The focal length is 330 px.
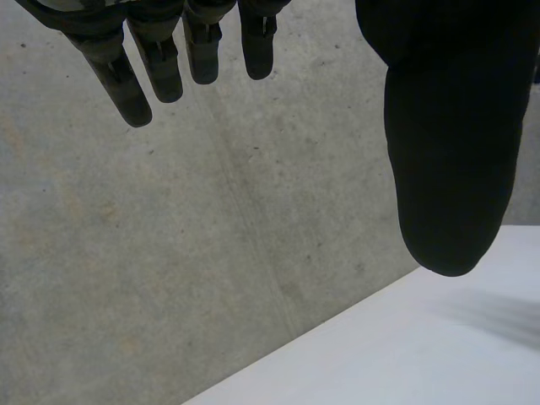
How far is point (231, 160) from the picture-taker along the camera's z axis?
71.1 cm

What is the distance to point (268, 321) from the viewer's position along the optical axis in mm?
721

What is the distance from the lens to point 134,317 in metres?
0.64

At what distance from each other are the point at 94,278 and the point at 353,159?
618 millimetres

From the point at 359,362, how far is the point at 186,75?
0.65 meters

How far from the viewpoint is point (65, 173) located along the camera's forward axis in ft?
2.01

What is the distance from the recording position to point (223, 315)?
69.1 centimetres

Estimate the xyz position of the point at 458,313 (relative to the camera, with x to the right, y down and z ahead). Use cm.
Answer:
(35.5, 20.5, 62.2)

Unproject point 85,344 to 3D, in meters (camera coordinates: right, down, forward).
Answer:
(-0.343, 0.259, 0.609)

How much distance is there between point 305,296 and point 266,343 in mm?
134

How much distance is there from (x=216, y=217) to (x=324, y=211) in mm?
252

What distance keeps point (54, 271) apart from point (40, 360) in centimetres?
15.9

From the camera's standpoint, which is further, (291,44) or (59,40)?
(291,44)

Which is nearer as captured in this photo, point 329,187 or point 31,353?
point 31,353

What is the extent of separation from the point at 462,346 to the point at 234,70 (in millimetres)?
685

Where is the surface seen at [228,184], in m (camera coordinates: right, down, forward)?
(-0.091, -0.045, 0.707)

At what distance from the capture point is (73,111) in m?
0.62

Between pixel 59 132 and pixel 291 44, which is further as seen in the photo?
pixel 291 44

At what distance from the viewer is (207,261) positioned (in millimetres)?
685

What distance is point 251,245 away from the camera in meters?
0.72

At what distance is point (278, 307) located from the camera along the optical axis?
729 mm
